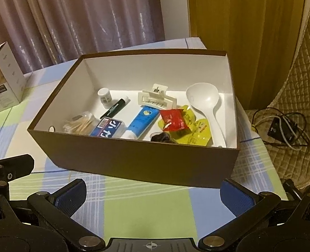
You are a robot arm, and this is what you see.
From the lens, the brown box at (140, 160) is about 31.0 centimeters away.
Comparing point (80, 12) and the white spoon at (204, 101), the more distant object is point (80, 12).
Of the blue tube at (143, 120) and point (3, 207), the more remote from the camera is the blue tube at (143, 120).
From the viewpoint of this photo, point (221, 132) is 37.8 centimeters away.
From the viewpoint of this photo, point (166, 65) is 46.1 centimeters away.
